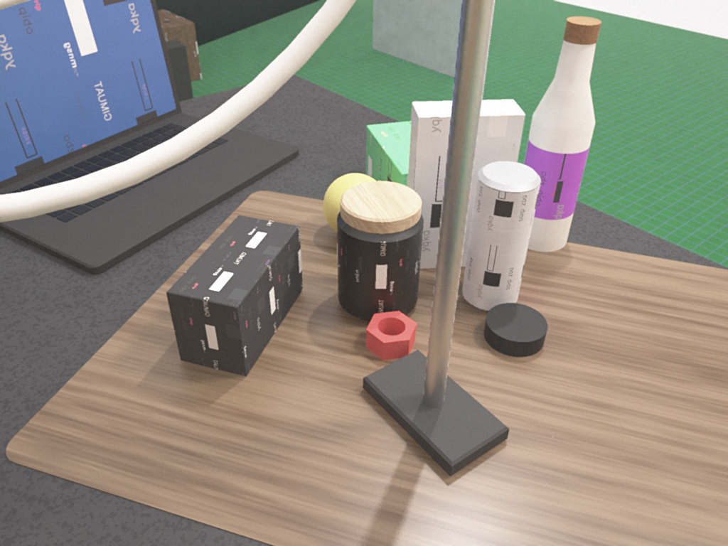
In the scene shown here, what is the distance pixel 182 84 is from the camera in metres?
3.113

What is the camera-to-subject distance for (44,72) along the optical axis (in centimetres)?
76.3

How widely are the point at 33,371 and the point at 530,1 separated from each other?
544.4cm

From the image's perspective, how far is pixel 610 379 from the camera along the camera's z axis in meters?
0.522

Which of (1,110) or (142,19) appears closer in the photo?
(1,110)

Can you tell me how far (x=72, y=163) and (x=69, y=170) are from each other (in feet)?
0.081

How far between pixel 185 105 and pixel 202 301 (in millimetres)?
626

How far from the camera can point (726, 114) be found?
3.176 meters

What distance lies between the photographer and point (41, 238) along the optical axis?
0.664 metres

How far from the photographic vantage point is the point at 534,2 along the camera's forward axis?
16.800 ft

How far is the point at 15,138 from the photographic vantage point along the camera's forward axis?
75.3 cm

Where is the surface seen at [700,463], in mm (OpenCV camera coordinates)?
(244, 138, 453)

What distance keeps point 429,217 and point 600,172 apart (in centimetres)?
224.4

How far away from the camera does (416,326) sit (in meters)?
0.573

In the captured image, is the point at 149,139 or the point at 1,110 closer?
the point at 1,110

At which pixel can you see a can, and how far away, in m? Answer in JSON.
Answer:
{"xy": [500, 233], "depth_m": 0.536}

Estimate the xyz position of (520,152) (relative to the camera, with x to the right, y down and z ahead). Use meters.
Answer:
(0.694, -0.533, 2.771)

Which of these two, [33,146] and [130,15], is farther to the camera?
[130,15]

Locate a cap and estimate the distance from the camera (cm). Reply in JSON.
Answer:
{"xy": [515, 330], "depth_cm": 54.4}
